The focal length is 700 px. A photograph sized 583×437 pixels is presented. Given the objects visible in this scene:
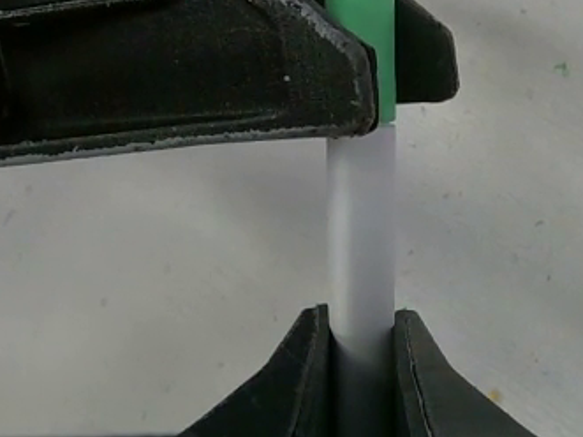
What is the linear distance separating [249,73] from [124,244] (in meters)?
0.32

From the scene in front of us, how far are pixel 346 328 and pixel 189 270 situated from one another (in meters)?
0.27

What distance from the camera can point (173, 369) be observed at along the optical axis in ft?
1.25

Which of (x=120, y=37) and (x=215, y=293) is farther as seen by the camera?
(x=215, y=293)

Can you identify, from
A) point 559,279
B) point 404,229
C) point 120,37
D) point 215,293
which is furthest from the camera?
point 215,293

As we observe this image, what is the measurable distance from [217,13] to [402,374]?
0.06 meters

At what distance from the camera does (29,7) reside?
0.381ft

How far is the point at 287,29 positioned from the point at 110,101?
0.120 ft

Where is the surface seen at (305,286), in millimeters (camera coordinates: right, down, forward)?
(8, 34, 346)

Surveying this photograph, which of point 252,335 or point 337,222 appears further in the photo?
point 252,335

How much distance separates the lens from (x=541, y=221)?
0.29 metres

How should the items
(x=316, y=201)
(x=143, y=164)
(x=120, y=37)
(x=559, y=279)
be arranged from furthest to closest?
(x=143, y=164) → (x=316, y=201) → (x=559, y=279) → (x=120, y=37)

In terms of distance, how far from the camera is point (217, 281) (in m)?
0.37

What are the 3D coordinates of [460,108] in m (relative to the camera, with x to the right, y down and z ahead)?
(0.079, -0.051, 0.316)

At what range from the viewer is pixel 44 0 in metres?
0.12

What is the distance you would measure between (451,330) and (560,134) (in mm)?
100

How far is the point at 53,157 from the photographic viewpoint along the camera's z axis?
0.395ft

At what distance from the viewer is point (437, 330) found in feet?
1.02

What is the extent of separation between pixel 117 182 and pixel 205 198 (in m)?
0.06

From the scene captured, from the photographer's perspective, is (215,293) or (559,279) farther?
(215,293)

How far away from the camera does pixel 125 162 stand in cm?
40.9

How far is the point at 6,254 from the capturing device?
448 mm

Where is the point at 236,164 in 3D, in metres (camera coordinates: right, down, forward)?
(-0.028, -0.028, 0.372)
